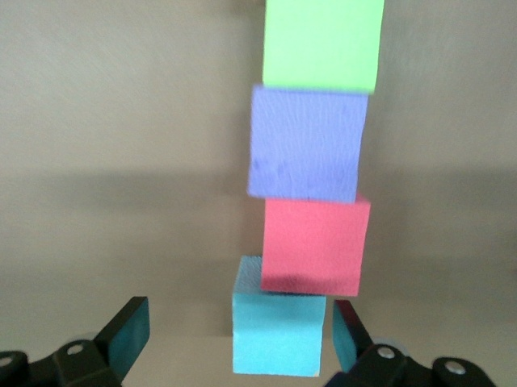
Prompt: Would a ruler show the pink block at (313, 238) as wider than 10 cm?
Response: nope

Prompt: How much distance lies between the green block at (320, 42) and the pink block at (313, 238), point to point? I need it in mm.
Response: About 104 mm.

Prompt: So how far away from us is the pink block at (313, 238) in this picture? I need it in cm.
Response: 17.8 cm, roughly.

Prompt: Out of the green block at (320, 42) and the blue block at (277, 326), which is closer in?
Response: The green block, by the look of it.

